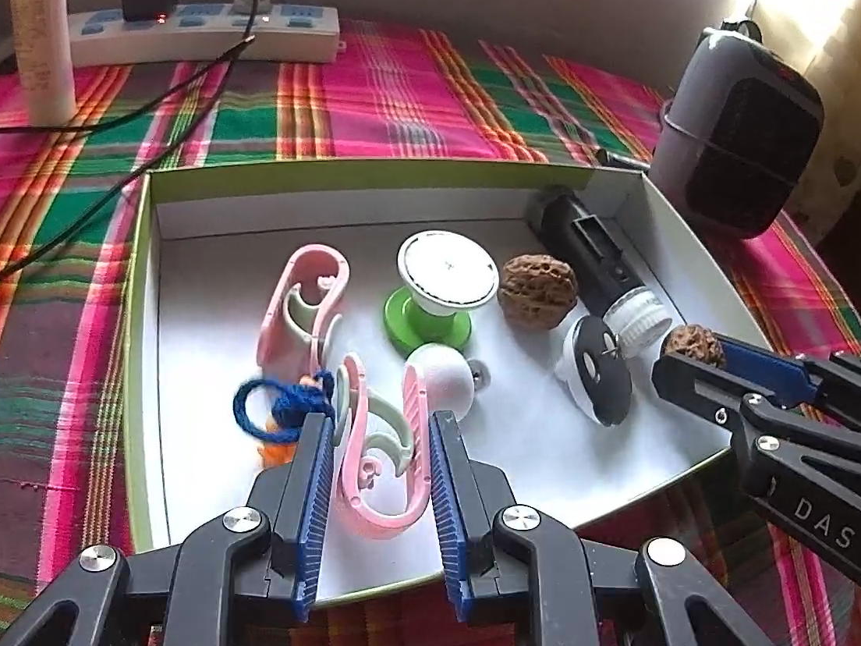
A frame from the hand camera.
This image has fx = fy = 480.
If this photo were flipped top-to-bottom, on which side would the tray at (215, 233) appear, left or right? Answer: left
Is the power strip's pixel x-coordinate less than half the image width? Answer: yes
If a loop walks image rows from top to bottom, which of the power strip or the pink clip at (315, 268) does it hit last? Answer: the pink clip
